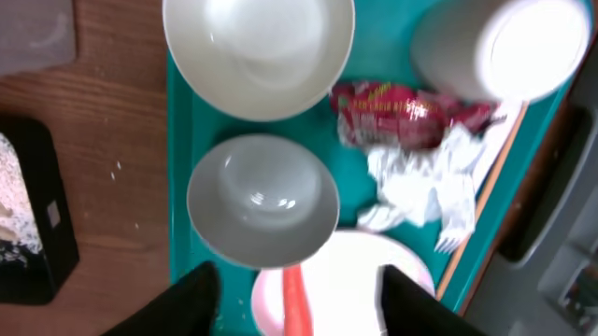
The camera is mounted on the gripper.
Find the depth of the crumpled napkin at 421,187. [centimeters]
23.7cm
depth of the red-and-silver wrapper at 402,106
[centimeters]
20.7cm
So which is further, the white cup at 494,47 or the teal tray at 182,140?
the teal tray
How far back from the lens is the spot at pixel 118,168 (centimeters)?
28.3cm
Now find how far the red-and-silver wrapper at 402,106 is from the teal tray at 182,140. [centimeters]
18.0cm
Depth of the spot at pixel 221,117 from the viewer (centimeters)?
25.8cm
